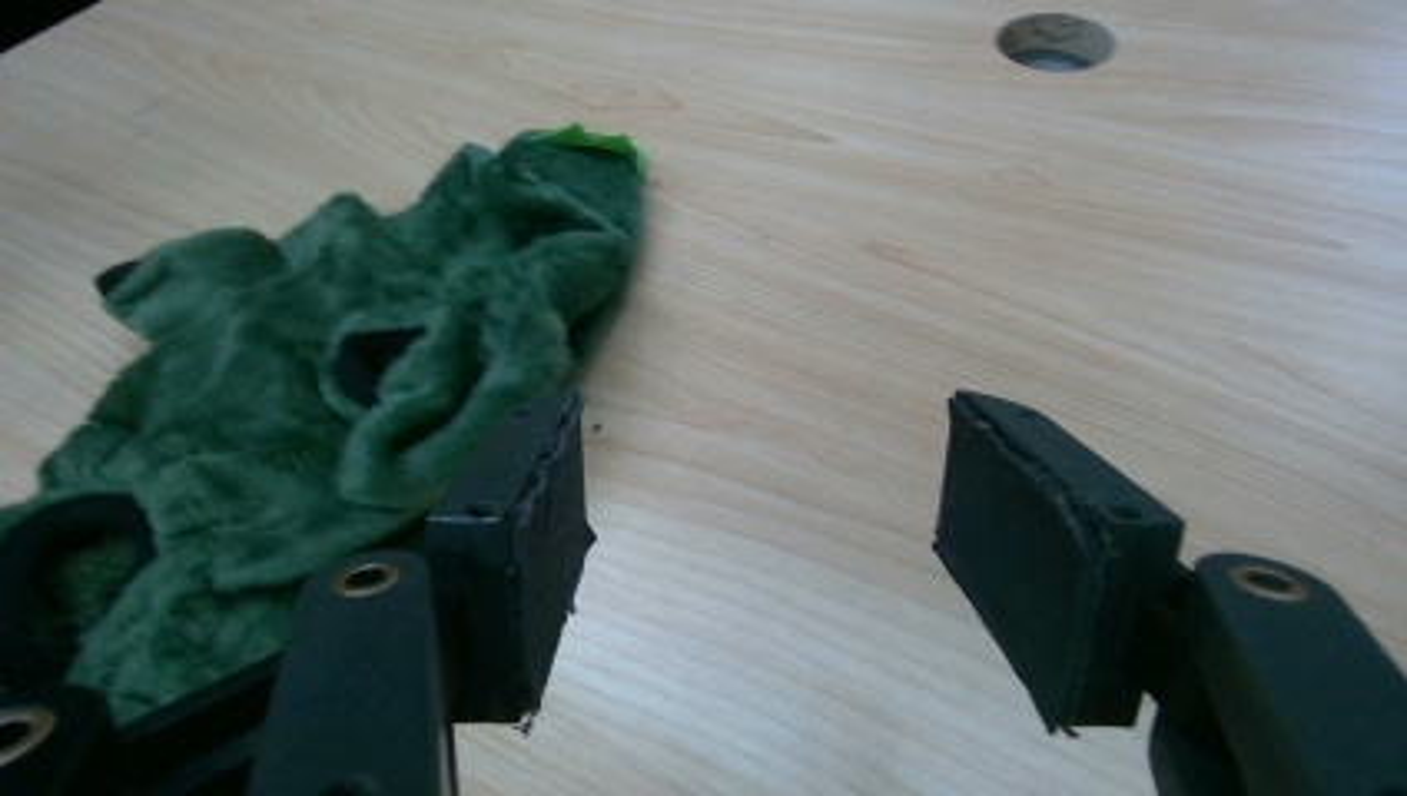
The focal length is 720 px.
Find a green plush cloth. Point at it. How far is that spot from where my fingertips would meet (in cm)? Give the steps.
Where the fingertips would meet: pixel (759, 439), depth ≈ 11.2 cm
Green plush cloth: pixel (277, 472), depth ≈ 19.7 cm
Forward = object depth - fingertip depth = 19.7 - 11.2 = 8.5 cm
Right of the fingertips ≈ -12.6 cm
Down from the fingertips ≈ 1.4 cm
Straight-line distance = √(forward² + right² + down²) = √(8.5² + (-12.6)² + 1.4²) = 15.3 cm
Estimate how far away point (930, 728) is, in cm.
16.0
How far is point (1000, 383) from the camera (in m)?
0.21
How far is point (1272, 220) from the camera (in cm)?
23.9
